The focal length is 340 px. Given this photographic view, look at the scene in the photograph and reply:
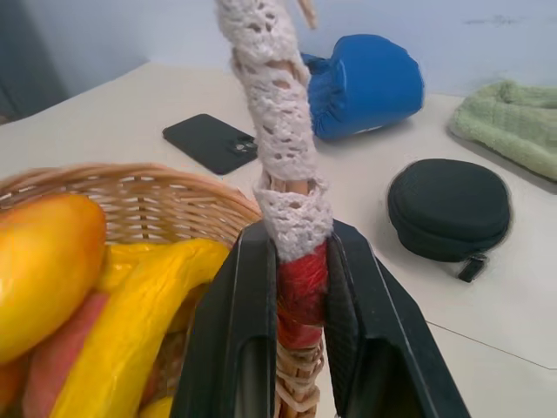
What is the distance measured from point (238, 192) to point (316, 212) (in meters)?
0.13

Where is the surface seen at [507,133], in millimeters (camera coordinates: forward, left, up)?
(359, -248, 80)

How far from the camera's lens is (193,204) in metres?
0.21

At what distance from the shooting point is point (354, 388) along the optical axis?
2.50 inches

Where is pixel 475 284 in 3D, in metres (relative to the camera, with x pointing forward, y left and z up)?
(0.243, -0.144, -0.054)

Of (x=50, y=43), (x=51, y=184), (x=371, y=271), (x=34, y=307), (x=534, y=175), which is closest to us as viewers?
(x=371, y=271)

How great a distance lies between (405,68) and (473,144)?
11.4cm

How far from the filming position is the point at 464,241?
0.764ft

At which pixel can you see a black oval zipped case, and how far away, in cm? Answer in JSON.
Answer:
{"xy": [448, 210], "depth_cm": 23.8}

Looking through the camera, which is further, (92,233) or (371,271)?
(92,233)

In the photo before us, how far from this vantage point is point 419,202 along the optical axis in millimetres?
247

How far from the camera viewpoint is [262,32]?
0.07 m

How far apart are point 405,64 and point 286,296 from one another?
0.39m

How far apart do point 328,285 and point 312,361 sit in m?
0.04

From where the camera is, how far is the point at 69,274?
0.15 metres

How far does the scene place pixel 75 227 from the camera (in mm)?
160

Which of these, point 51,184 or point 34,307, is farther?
point 51,184

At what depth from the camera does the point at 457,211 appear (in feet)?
0.78
